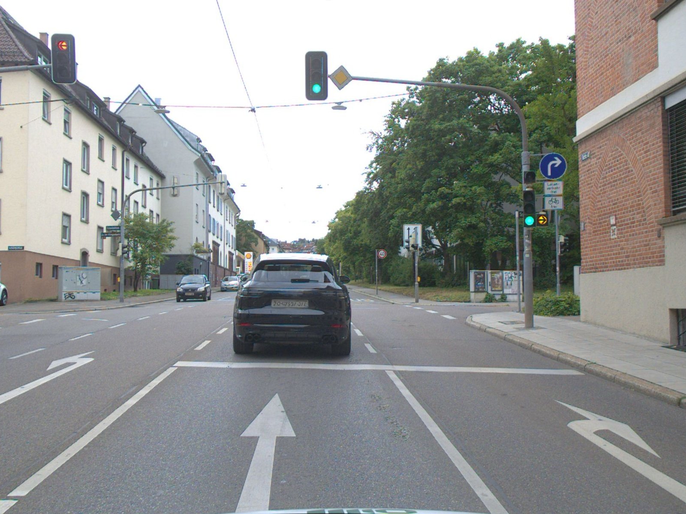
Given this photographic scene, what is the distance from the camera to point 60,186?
37.6 meters

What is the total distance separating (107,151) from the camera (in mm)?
46664

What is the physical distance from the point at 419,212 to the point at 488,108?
11.9 m

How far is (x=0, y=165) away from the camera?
4055 centimetres

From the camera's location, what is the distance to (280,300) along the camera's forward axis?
35.0 ft

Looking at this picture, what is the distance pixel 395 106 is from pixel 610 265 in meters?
28.5

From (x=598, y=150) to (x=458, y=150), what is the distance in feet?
82.2

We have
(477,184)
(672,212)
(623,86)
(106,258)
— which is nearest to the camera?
(672,212)

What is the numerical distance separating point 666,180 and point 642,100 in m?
1.73

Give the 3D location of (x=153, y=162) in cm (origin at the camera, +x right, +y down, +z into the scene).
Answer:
(-1780, -852, 6454)

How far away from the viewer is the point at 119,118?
212 feet

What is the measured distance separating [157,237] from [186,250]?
15.1 meters

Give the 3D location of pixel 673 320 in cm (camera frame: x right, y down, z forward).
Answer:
(595, 108, 1261)

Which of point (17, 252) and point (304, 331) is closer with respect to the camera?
point (304, 331)

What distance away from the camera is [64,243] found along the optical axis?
125ft

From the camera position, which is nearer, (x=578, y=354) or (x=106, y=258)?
(x=578, y=354)

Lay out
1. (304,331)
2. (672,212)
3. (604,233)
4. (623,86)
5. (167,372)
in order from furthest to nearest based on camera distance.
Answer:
(604,233), (623,86), (672,212), (304,331), (167,372)

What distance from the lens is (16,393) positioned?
8186 mm

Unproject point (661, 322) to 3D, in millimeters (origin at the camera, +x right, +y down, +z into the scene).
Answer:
(5911, 1154, 13020)

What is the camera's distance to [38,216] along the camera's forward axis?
34.4 m

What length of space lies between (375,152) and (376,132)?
1.45 m

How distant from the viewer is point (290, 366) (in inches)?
404
